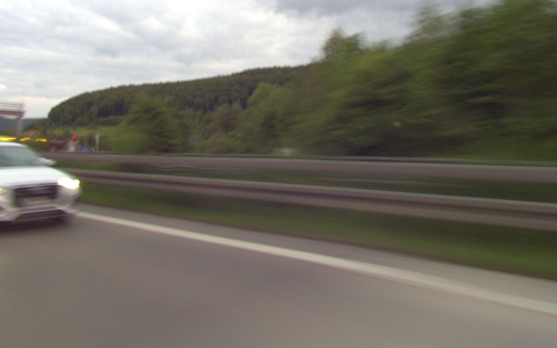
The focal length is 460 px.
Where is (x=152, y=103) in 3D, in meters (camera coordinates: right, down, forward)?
(-17.81, -9.63, 63.69)

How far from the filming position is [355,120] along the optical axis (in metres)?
40.8

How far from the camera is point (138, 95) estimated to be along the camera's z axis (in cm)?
6290

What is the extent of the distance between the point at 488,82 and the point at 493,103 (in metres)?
4.14

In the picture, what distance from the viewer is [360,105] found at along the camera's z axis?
4449cm

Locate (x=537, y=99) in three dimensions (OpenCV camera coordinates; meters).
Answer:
(18.42, -5.24, 34.10)

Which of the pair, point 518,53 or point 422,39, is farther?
point 422,39

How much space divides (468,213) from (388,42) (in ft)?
135

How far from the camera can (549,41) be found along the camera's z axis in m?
33.4

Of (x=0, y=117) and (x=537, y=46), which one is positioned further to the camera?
(x=0, y=117)

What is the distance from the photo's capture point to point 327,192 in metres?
7.45

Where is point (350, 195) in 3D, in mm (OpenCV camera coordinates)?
(1082, 301, 7160)

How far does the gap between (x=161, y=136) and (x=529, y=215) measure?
2357 inches

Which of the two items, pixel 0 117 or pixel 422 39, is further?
pixel 0 117

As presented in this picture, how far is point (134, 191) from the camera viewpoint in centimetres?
1169

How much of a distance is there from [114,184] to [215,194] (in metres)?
3.18

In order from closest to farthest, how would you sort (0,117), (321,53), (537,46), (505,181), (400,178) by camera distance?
(505,181) → (400,178) → (537,46) → (0,117) → (321,53)

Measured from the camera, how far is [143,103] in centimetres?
6197

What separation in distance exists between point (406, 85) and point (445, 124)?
18.5 feet

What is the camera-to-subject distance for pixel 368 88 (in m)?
39.2

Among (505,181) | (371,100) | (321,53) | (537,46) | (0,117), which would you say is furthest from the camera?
(321,53)

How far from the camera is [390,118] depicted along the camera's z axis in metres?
37.3

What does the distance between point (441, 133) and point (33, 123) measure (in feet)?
162
